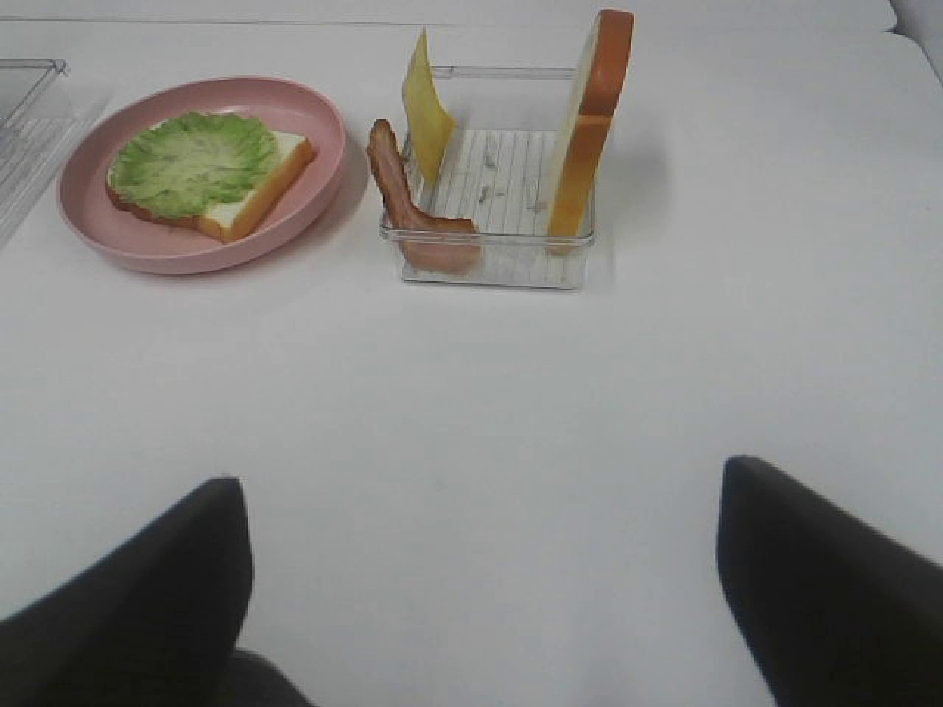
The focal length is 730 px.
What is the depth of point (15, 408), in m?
0.438
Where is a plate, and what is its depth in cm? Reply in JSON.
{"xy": [136, 243], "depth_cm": 51.4}
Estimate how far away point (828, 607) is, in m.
0.089
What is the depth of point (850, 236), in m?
0.496
